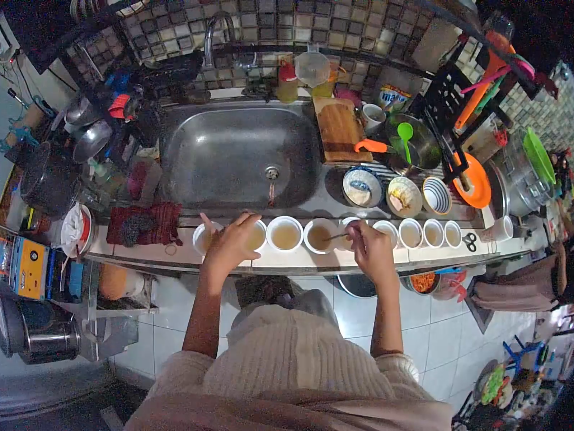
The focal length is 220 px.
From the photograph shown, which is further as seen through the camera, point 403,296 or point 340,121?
point 403,296

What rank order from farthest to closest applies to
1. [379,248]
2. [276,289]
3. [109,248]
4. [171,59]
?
[276,289] → [171,59] → [109,248] → [379,248]

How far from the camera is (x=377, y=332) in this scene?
0.346 metres

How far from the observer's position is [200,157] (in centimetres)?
70.5

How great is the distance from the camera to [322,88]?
64.3 cm

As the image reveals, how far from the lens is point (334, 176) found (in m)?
0.584

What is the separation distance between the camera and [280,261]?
0.497 metres

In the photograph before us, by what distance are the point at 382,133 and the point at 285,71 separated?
34.9 cm

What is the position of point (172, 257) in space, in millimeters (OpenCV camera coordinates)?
(-281, 103, 484)

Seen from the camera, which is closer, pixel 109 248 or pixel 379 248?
pixel 379 248

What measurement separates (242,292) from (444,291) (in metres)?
1.450

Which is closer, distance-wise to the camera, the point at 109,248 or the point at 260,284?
the point at 109,248

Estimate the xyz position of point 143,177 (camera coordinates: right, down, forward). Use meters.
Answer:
(-0.403, -0.113, 0.524)

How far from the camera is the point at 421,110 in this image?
1.894 ft

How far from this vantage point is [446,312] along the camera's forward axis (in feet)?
4.046

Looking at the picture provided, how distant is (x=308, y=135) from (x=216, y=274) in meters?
0.500

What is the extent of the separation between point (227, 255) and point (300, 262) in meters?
0.205

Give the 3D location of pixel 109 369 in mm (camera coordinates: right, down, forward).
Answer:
(-950, 851, 678)

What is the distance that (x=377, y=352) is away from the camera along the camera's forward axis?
13.94 inches

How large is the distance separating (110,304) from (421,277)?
6.324 feet

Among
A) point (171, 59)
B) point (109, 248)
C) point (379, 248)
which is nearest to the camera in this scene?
point (379, 248)

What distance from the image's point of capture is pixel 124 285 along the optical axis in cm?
94.3

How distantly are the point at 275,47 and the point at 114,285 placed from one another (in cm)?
125.9
